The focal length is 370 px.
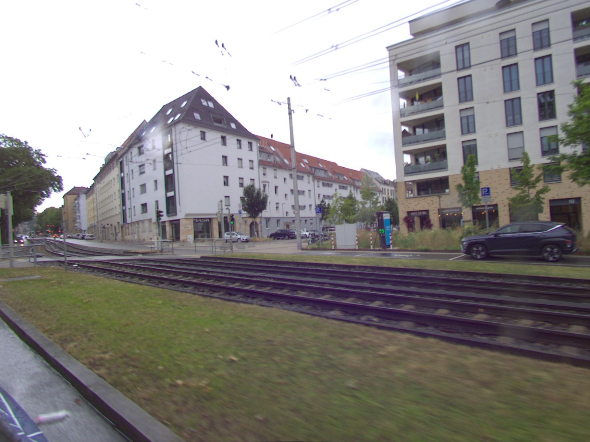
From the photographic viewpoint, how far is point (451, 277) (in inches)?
416

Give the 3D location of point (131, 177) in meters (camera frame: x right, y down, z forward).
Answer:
(-28.27, -7.27, 63.65)

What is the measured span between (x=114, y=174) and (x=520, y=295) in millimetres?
80971

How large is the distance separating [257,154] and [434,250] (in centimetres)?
4645

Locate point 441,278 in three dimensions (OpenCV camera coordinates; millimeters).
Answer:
(4297, 1638, 10763)

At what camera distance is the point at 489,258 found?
52.2 feet

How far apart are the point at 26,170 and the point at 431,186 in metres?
74.7

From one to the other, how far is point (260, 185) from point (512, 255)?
167ft

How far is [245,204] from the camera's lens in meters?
52.1

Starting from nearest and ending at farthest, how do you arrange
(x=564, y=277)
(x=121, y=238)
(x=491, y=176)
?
(x=564, y=277), (x=491, y=176), (x=121, y=238)

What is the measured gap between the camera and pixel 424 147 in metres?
35.3

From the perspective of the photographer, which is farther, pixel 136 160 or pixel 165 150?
pixel 136 160

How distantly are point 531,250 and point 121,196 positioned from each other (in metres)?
71.3

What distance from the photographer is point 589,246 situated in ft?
52.4

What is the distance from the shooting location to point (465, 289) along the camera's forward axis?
26.4ft

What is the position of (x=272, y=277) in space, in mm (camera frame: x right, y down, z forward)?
(-751, 1796, 12139)

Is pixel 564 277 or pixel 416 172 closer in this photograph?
pixel 564 277

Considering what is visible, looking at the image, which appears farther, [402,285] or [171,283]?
[171,283]

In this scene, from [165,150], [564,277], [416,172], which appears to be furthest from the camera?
[165,150]

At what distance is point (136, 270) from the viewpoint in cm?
1723

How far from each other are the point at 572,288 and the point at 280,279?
756 centimetres

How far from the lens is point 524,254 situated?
49.3 ft

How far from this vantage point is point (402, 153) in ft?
119
